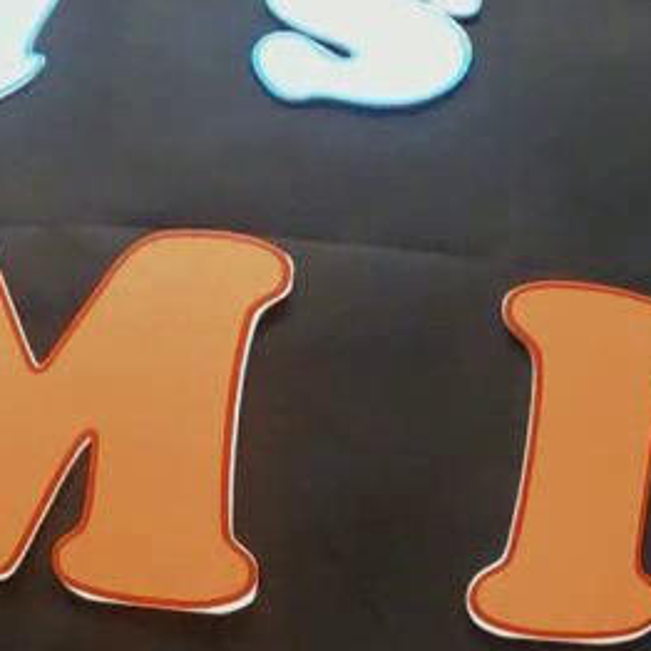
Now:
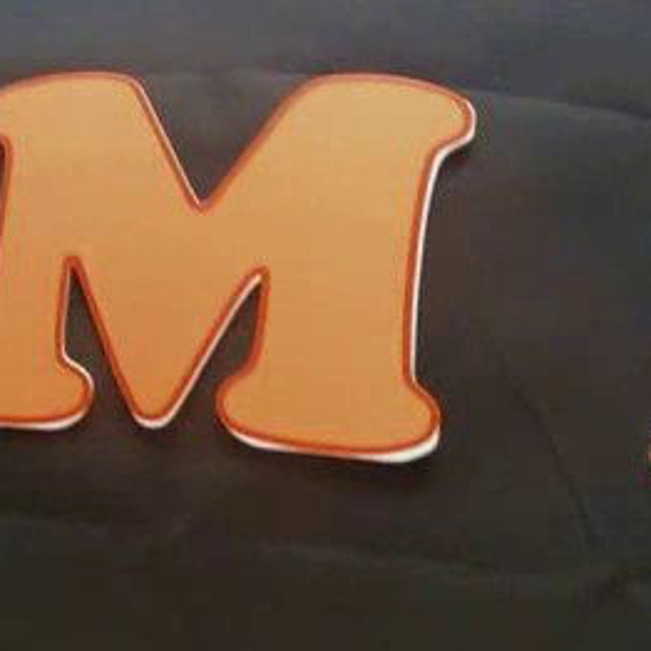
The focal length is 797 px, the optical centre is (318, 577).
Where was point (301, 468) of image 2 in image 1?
[133, 618]
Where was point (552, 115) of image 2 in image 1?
[374, 260]
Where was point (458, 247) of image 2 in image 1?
[276, 404]
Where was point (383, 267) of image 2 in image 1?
[204, 423]
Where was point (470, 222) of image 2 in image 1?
[289, 378]
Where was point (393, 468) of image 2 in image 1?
[216, 619]
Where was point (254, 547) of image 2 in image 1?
out of view
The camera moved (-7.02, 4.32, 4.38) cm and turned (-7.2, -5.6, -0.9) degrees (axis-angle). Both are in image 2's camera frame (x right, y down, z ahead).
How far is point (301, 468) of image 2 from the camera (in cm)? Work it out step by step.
Match in image 1: (133, 618)
Lens distortion: too large to triangulate
Depth ~ 55.7 cm
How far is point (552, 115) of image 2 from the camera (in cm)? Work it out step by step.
Match in image 1: (374, 260)
Lens distortion: too large to triangulate
Depth ~ 46.8 cm
